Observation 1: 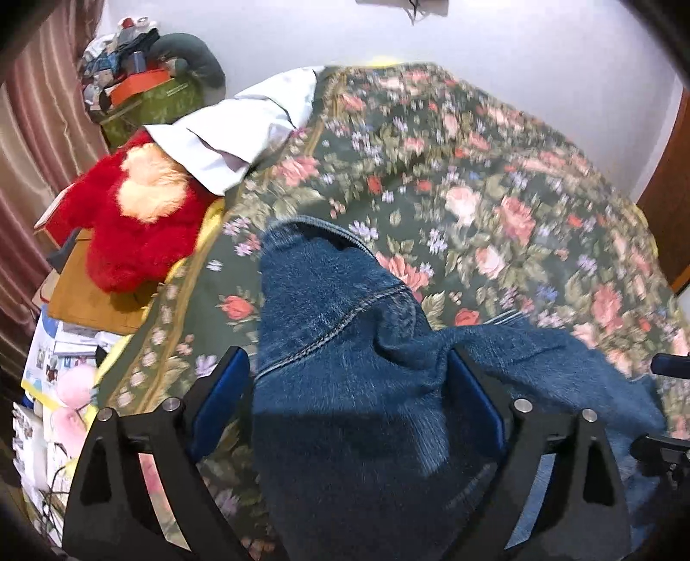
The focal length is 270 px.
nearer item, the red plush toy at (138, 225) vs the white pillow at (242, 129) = red plush toy
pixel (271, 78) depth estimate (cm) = 48.9
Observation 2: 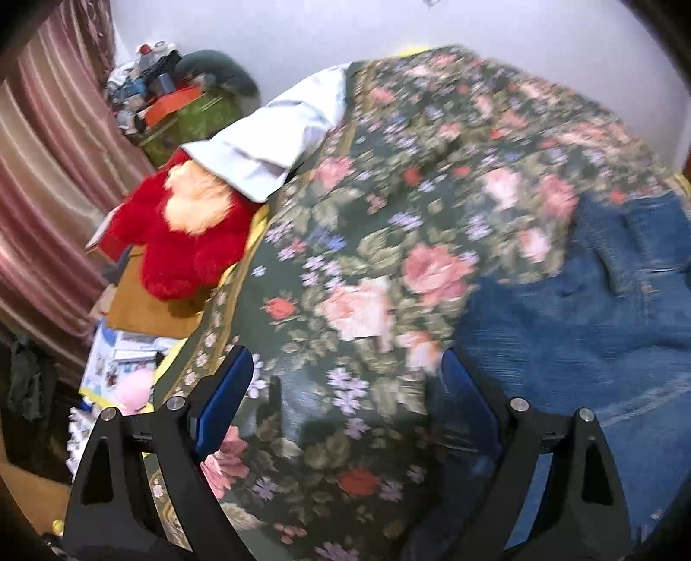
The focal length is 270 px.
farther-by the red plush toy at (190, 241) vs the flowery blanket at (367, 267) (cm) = 8.5
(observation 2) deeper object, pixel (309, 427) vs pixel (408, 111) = pixel (408, 111)
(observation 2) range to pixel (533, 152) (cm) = 22.9
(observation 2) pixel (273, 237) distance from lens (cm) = 22.5
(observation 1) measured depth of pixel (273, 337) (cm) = 11.4
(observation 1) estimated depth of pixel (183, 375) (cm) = 13.2
